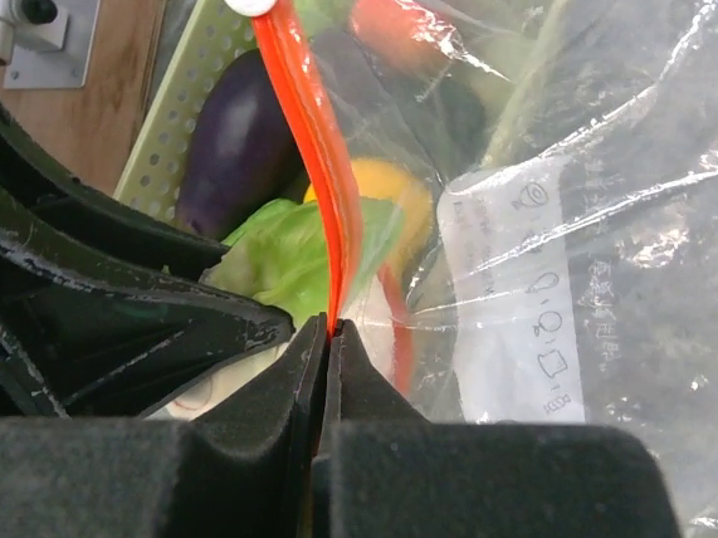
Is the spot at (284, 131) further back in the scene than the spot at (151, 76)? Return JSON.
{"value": false}
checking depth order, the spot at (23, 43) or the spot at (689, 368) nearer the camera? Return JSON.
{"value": "spot at (689, 368)"}
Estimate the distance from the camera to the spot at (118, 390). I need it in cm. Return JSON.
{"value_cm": 17.9}
